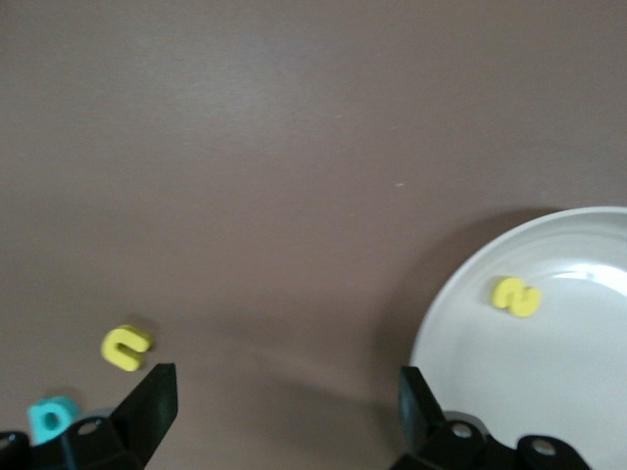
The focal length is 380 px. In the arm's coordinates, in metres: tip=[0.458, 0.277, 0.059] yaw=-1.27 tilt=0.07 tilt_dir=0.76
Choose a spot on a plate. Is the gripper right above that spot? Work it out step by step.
Plate: at (545, 372)
Where the gripper would land: (300, 328)
Gap right in the image ~ 0.147 m
Gap up in the image ~ -0.027 m
Image right, in the arm's axes = (cos(yaw), sin(yaw)) = (cos(-1.27), sin(-1.27)) = (0.296, -0.955)
Image up, in the arm's axes = (-sin(yaw), cos(yaw)) = (0.955, 0.296)
Move = gap right * image right + gap up * image up = 0.147 * (0.296, -0.955) + (-0.027) * (0.955, 0.296) = (0.018, -0.148) m
Target = tip + move = (0.458, 0.277) + (0.018, -0.148) = (0.476, 0.129) m
Length of the move = sqrt(0.018**2 + (-0.148)**2) = 0.149 m
Lined up (within 0.02 m)? 0.149 >= 0.02, so no
